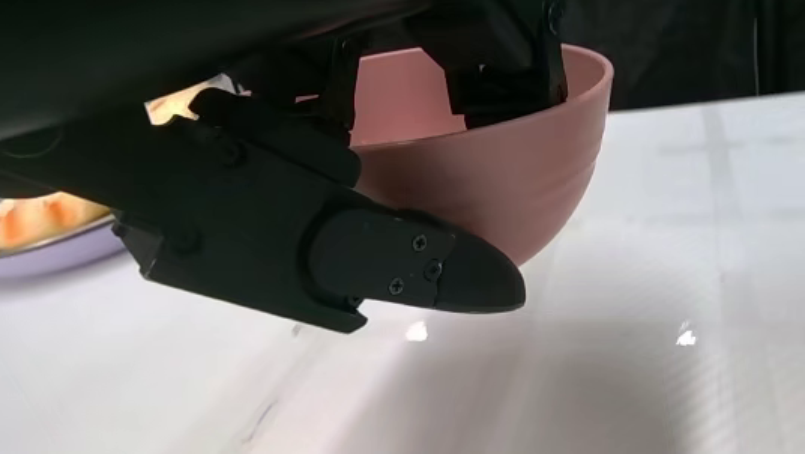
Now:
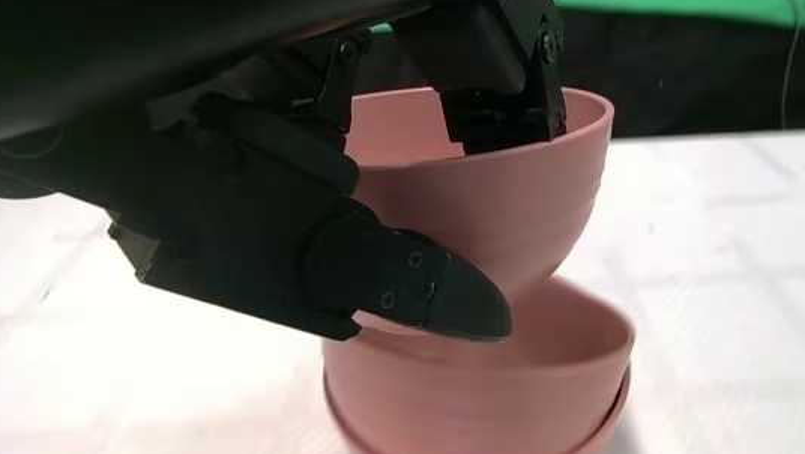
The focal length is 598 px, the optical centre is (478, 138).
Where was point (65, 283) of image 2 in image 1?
hidden
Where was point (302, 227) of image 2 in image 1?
on the gripper
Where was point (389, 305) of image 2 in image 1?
on the gripper
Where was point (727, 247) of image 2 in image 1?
out of view
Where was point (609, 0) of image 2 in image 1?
out of view
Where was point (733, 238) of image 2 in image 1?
out of view
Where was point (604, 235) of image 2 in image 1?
out of view
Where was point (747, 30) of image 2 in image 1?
out of view
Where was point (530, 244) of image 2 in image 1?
moved
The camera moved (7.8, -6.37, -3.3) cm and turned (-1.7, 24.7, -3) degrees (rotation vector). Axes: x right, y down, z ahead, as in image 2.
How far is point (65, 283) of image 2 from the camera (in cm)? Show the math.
Same point in image 1: hidden, so can't triangulate
Estimated depth ≈ 37.4 cm
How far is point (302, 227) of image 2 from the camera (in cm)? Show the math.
Same point in image 1: it moves with the camera, so can't triangulate
Estimated depth ≈ 9.7 cm
